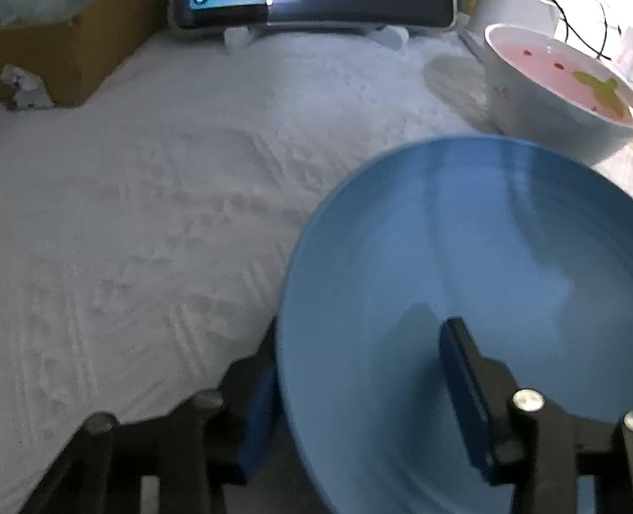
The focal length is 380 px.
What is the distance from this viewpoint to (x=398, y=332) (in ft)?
0.41

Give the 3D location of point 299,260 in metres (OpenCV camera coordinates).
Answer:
(-0.005, 0.001, 0.115)

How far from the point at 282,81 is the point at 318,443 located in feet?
0.71

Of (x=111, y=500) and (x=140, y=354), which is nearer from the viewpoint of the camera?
(x=111, y=500)

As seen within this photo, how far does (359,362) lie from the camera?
0.379 feet

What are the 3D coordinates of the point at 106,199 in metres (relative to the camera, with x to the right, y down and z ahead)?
(-0.103, -0.026, 0.165)

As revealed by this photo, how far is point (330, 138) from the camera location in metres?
0.20

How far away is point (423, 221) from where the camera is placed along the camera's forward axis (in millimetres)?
151

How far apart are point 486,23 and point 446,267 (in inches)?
11.00

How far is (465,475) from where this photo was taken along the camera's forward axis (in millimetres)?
98

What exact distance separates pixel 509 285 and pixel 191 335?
0.12 meters

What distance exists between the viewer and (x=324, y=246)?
12.5 cm

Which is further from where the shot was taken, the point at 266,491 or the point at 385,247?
the point at 385,247

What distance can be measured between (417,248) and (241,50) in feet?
0.70

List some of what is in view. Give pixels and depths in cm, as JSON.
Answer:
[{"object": "blue plate", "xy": [492, 304], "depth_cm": 13.7}]

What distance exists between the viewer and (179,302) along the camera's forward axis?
0.450ft

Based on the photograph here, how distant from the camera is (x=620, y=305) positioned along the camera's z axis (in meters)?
0.13

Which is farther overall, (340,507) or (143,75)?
(143,75)
